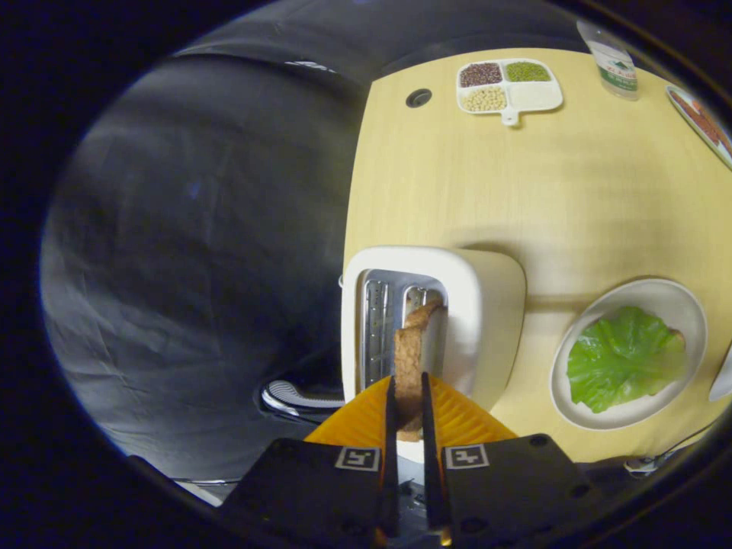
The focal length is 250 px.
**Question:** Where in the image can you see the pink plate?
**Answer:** There isn't a pink plate in this view.

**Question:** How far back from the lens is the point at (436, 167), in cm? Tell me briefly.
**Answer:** Approximately 32.9 centimeters.

